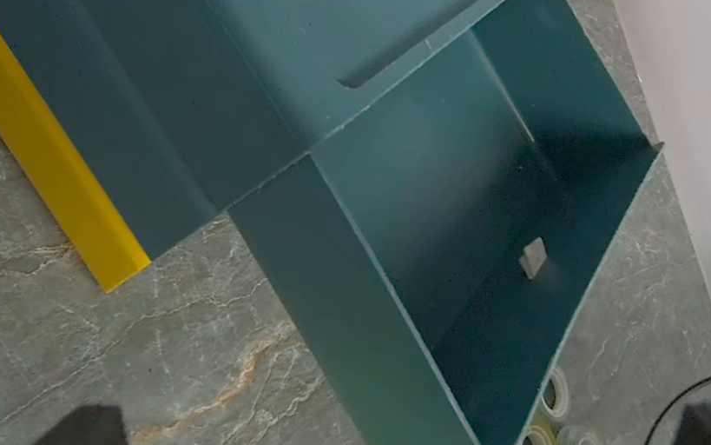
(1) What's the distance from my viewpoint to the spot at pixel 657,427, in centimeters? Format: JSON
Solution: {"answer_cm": 57.6}
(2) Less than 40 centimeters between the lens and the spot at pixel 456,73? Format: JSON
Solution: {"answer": true}
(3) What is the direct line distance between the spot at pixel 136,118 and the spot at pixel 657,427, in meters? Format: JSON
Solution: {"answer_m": 0.557}
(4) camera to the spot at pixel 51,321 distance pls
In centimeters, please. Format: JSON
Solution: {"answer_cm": 31.7}
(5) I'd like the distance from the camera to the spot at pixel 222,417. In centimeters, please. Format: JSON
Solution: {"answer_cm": 35.4}
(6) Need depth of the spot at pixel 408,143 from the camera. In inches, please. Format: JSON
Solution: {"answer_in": 10.7}
